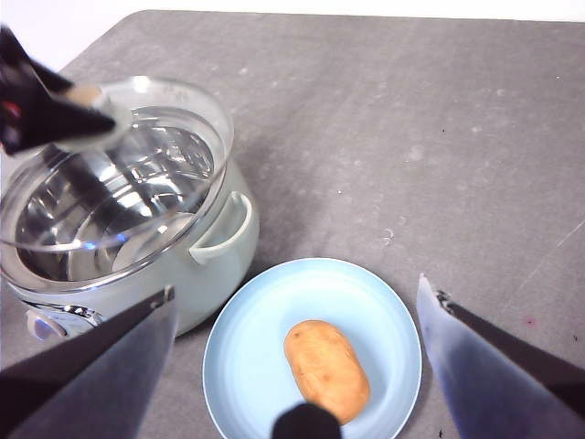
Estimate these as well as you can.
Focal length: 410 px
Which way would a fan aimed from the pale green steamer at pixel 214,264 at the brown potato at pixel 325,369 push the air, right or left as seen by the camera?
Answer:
right
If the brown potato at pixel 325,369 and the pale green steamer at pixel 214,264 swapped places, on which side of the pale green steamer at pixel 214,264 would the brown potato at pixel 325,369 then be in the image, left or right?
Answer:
left
